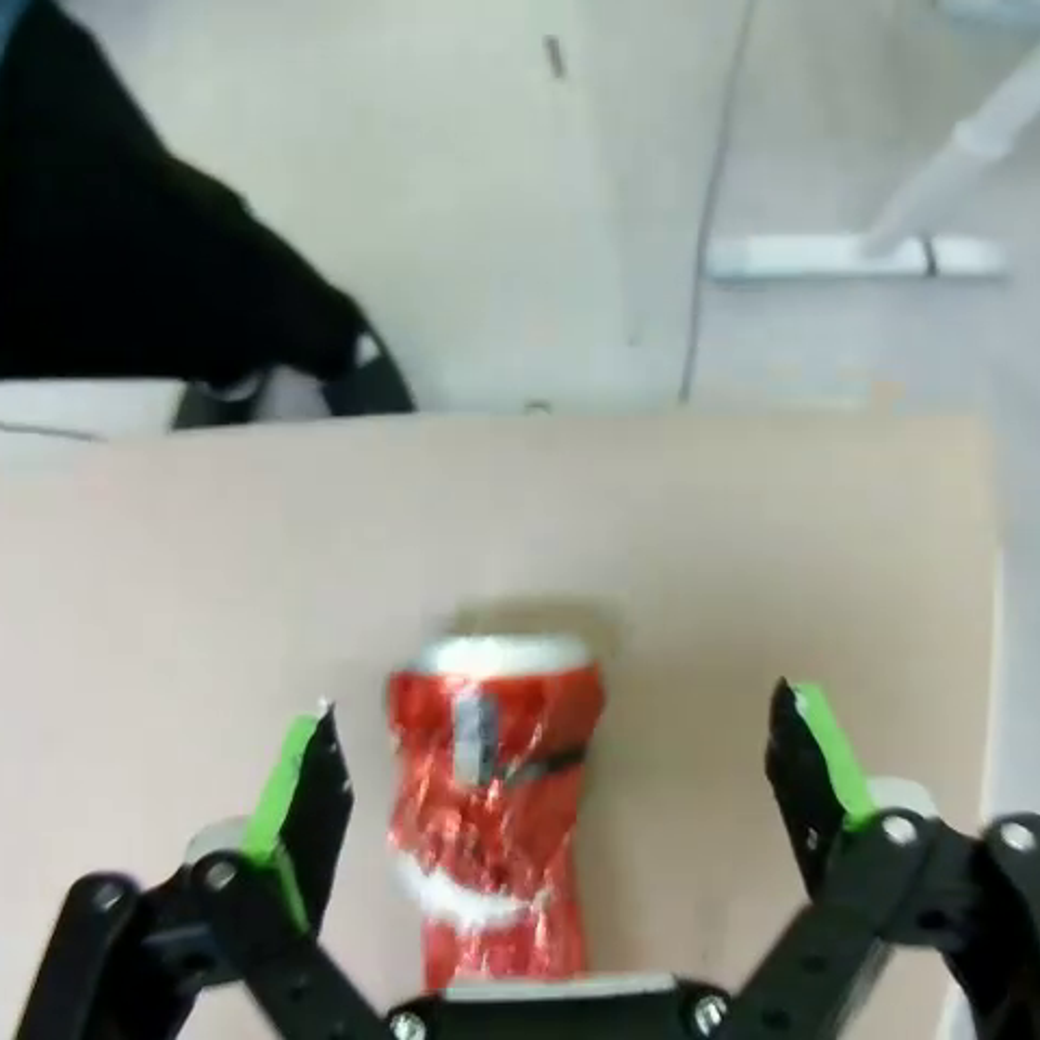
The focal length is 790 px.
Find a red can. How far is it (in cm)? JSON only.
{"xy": [492, 713], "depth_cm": 17.2}
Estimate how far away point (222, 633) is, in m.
0.23
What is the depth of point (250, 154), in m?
1.15
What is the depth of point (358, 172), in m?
1.13
